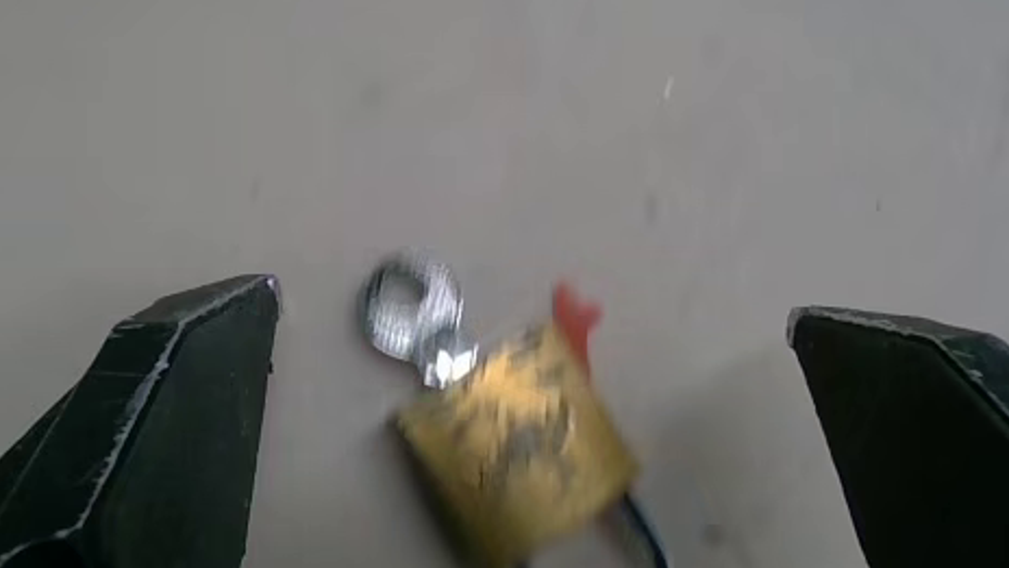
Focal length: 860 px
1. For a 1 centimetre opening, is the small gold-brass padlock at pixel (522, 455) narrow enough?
No.
